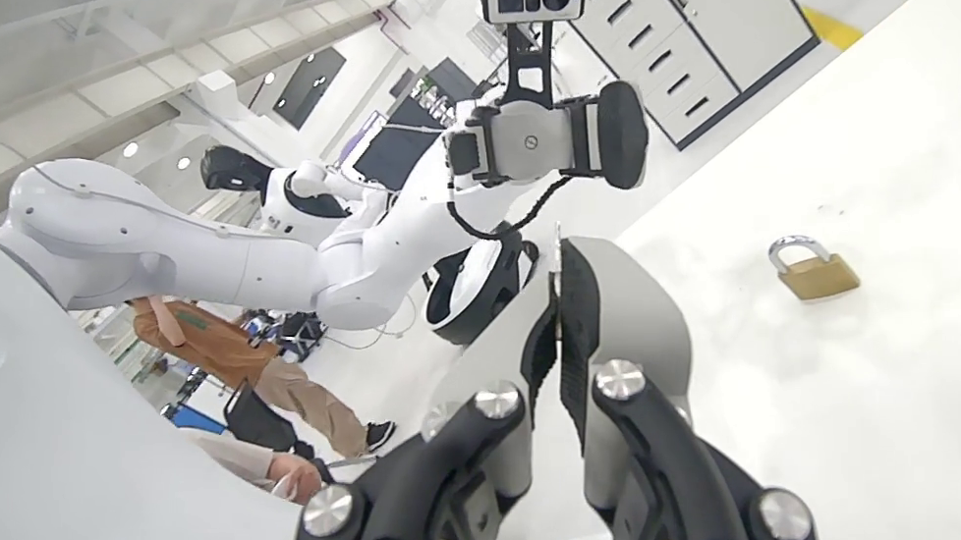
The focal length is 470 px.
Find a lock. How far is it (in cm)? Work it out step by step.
Position in the image: (812, 270)
Edges: (790, 290), (828, 251)
Size in the image = √((828 - 790)² + (290 - 251)²) = 54 px
True size ≈ 4.0 cm
Depth = focal length × true size / size in the image = 470 × 4.0 / 54 = 34.8 cm
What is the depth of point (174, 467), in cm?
35.4
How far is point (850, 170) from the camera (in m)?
0.400
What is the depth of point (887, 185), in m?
0.359
